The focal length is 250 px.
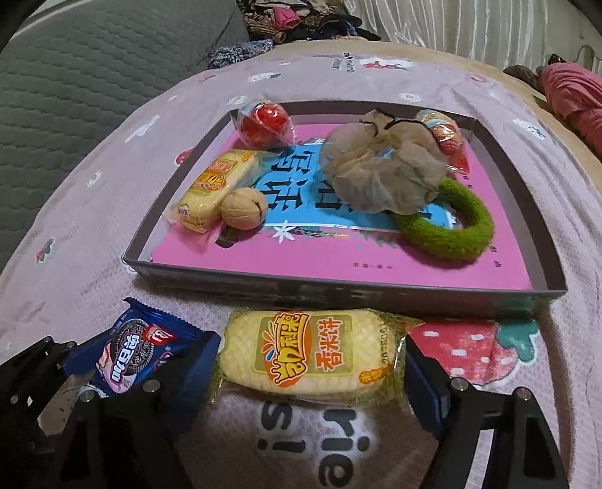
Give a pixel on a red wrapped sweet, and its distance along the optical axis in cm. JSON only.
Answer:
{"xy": [264, 122], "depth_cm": 21.2}

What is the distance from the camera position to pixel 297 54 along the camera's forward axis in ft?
2.035

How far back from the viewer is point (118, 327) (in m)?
0.122

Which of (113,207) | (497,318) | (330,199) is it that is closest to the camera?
(497,318)

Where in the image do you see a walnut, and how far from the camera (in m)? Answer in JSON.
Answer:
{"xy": [243, 207], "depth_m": 0.162}

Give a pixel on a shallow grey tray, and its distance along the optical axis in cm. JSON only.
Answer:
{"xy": [309, 287], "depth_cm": 12.1}

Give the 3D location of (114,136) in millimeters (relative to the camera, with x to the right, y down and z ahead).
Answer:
(-415, -253, 406)

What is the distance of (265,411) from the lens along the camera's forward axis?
0.104 metres

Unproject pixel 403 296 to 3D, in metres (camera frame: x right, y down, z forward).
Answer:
(0.050, 0.025, 0.112)

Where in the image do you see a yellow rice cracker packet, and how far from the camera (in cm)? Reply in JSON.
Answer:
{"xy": [309, 356], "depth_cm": 9.4}

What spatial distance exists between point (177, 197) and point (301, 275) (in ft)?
0.457

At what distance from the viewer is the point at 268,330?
0.342ft

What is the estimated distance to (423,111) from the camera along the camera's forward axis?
7.33 inches

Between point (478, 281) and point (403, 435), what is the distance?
104mm

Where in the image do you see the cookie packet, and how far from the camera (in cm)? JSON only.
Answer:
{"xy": [134, 356], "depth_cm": 11.0}

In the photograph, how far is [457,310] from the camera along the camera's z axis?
0.115 m

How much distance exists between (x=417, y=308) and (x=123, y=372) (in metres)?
0.168

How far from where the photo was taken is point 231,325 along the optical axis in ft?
0.360

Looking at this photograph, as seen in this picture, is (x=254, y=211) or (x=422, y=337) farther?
(x=254, y=211)

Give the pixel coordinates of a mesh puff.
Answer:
(382, 169)

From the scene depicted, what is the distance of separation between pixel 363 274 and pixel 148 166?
305 mm

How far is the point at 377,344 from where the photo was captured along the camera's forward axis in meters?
0.092
